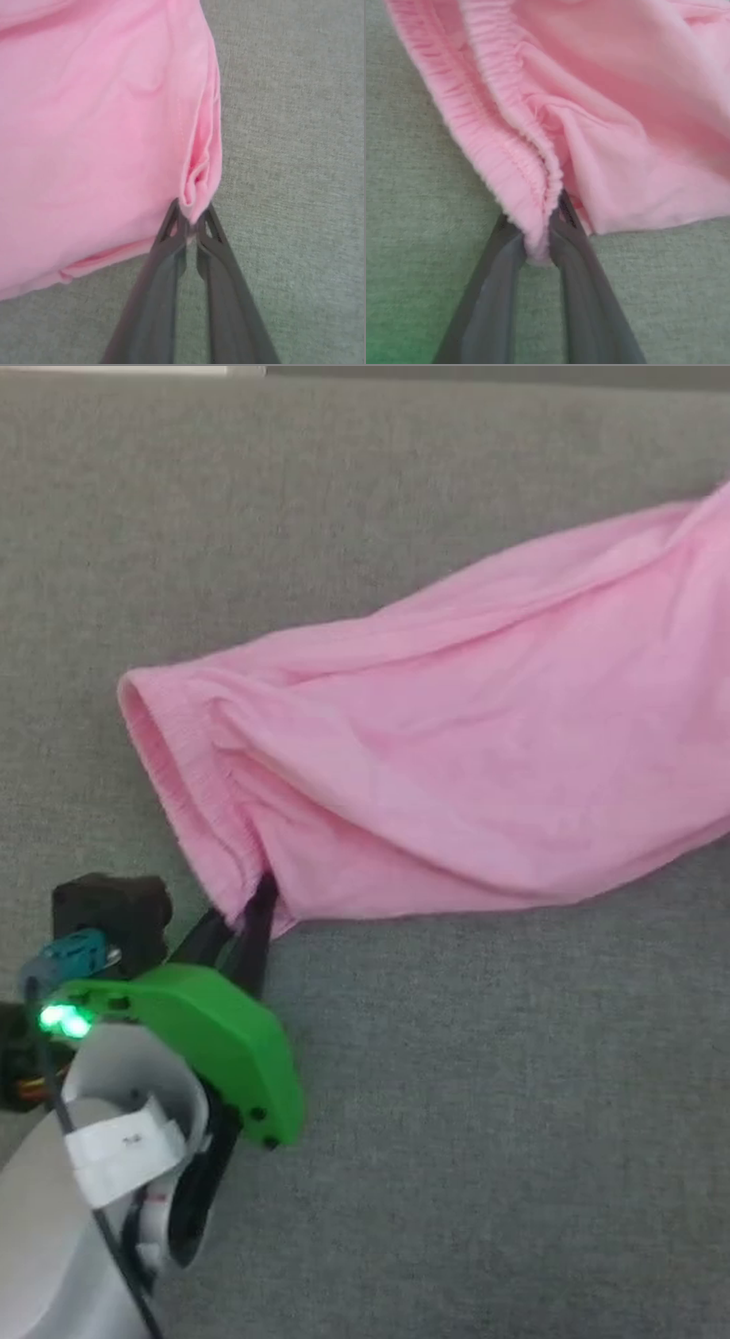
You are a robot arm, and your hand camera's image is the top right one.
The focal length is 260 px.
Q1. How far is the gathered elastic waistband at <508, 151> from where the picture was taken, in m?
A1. Maybe 0.094 meters.

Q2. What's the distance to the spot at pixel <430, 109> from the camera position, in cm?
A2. It's 10.8 centimeters away.

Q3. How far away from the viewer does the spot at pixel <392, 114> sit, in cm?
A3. Roughly 10.2 centimeters.

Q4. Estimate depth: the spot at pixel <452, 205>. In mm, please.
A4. Approximately 95 millimeters.

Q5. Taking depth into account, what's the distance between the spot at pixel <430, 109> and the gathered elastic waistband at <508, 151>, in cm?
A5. Looks like 4.4 centimeters.

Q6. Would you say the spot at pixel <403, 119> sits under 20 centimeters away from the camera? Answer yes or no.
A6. Yes.

